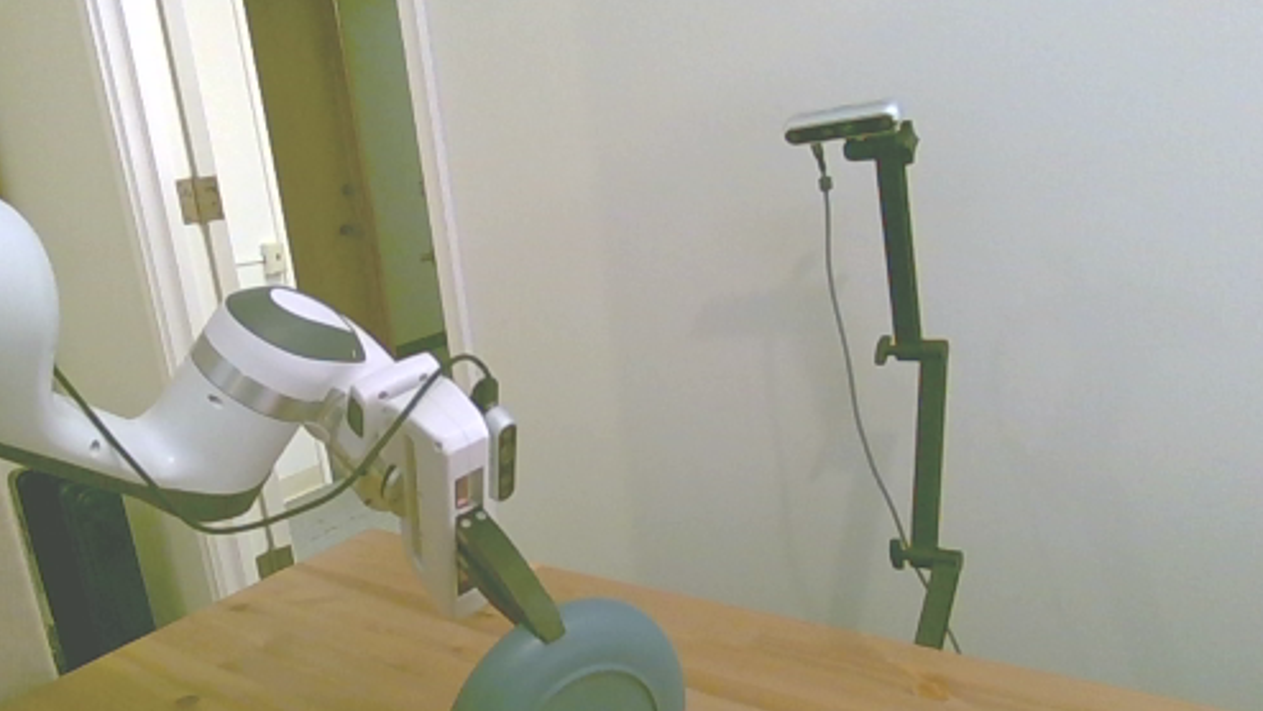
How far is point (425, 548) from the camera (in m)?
0.732
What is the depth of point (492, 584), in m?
0.666
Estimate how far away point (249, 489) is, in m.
0.728
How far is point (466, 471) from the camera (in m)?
0.667
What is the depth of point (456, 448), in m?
0.633
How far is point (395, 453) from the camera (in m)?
0.694
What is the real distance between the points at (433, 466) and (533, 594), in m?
0.105
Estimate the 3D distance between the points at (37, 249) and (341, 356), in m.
0.228
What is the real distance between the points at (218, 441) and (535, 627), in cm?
25.5
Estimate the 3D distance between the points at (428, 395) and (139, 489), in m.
0.211
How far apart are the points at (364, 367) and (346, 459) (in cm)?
7.1
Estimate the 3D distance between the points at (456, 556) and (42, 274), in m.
0.322
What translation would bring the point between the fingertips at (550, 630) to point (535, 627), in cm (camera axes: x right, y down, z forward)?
-1.0, -0.3, -0.8
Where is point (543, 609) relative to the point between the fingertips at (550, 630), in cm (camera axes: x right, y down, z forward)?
-0.5, -1.3, 0.0
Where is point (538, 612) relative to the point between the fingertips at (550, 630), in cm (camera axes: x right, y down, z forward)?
-0.8, -1.2, -0.2
